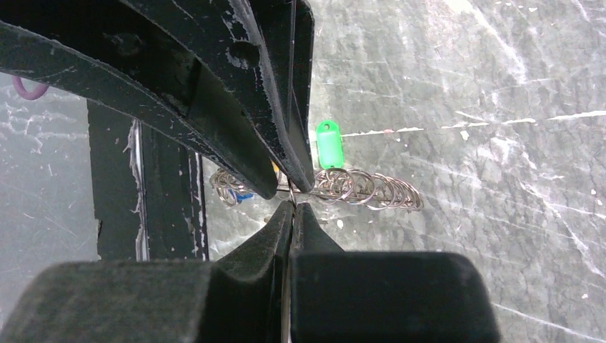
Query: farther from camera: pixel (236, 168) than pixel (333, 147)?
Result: no
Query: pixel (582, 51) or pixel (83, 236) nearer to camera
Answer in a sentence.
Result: The closer one is pixel (582, 51).
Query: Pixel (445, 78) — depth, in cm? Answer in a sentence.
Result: The camera is 28.7 cm from pixel (445, 78).
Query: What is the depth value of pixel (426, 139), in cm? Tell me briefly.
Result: Around 28.9 cm.
